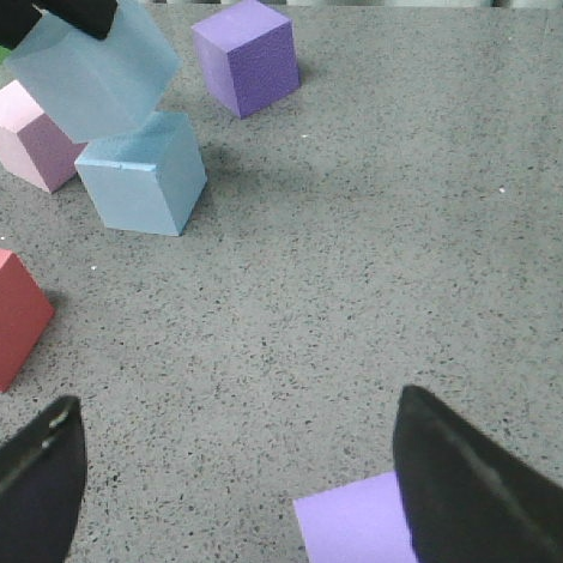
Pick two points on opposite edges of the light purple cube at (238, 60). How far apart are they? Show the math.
Physical size ≈ 8.3 cm
Endpoints: (204, 78), (292, 34)
Size in the image = sqrt((292 - 204)^2 + (78 - 34)^2) = 98 px
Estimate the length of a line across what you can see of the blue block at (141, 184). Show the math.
Physical size ≈ 8.1 cm
Endpoints: (96, 206), (201, 157)
Size in the image = sqrt((201 - 96)^2 + (206 - 157)^2) = 116 px
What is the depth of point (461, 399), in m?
0.300
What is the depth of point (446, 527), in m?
0.092
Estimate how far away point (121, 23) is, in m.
0.317
